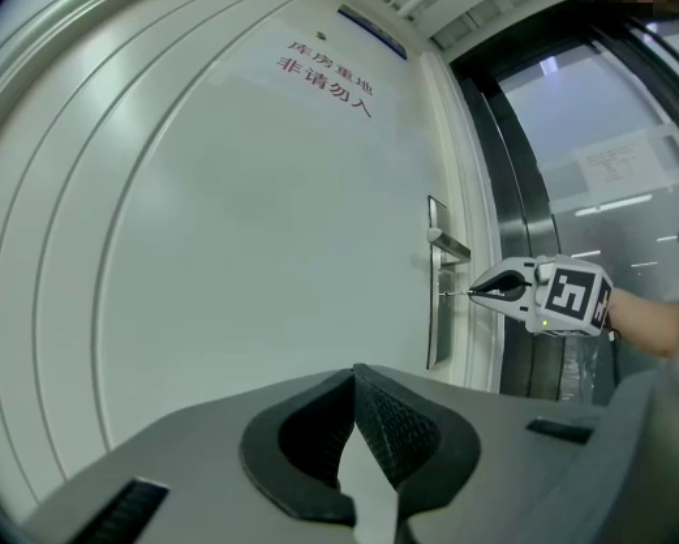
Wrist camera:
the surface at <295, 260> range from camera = 21 cm
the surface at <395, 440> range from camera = 7 cm
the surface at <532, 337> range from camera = 41 cm
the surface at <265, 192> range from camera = 20 cm
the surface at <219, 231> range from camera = 17 cm
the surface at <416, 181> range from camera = 35 cm
